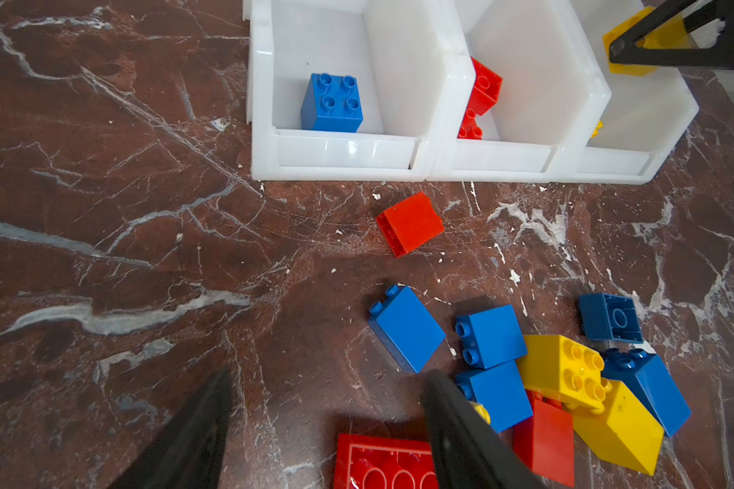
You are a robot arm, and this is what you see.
Ignoring sideways offset, the blue brick seen at 409,333 is ahead of the fingertips along the gripper's pointing direction by 7.9 centimeters.
To center on the red lego seen at 409,223, the arm must translate right.
The left-right offset of the yellow lego seen at 621,432 with respect to the end effector is 18.6 centimeters to the right.
